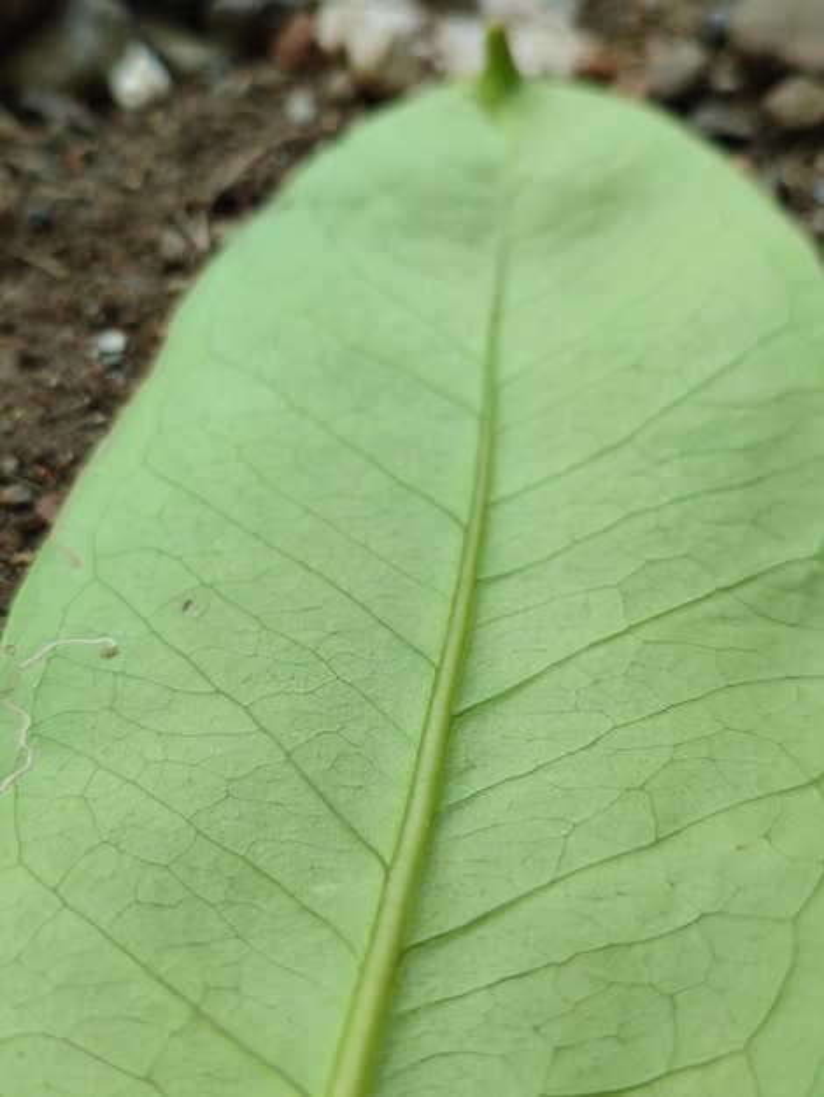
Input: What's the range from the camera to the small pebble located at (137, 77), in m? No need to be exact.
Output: 0.30 m
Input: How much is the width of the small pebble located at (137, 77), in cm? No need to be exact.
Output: 1 cm
